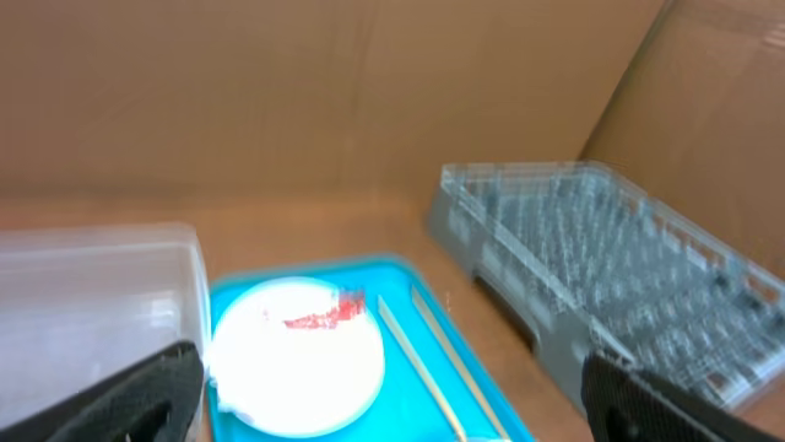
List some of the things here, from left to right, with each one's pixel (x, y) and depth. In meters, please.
1. clear plastic bin: [79, 307]; 0.417 m
2. white plate: [279, 379]; 0.426 m
3. wooden chopstick: [385, 313]; 0.551 m
4. blue tray: [404, 410]; 0.437 m
5. wooden chopstick: [420, 303]; 0.579 m
6. gray dish rack: [580, 254]; 0.736 m

